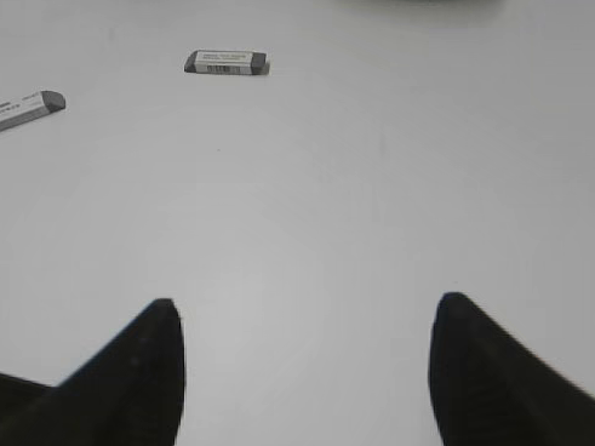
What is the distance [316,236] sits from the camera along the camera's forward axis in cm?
38.3

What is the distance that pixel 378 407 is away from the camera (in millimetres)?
326

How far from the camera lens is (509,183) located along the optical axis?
1.284ft

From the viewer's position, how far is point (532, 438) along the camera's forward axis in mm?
73

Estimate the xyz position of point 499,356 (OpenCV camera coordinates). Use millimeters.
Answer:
(31, 21, 92)

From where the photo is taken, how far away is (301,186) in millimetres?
404

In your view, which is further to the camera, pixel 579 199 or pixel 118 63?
pixel 118 63

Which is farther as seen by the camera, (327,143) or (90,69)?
(90,69)

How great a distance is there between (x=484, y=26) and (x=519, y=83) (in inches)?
2.50

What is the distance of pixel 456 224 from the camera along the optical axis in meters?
0.38

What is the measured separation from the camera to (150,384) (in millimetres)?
99

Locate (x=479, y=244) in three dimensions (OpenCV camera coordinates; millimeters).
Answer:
(114, 13, 371)

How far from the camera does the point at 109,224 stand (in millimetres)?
402

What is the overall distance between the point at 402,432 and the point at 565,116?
0.25m

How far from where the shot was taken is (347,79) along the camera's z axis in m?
0.45

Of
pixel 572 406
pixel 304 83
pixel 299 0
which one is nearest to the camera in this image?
pixel 572 406

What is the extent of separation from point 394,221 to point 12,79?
1.057ft

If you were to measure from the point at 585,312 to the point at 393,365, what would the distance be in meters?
0.12

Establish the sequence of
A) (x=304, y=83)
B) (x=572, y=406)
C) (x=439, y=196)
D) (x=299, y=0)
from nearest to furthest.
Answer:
(x=572, y=406) < (x=439, y=196) < (x=304, y=83) < (x=299, y=0)

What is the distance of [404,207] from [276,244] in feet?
0.28

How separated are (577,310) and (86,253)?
0.30 meters

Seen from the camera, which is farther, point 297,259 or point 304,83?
point 304,83

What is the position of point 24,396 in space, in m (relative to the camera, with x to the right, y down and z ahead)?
(-0.159, 0.102, 0.357)
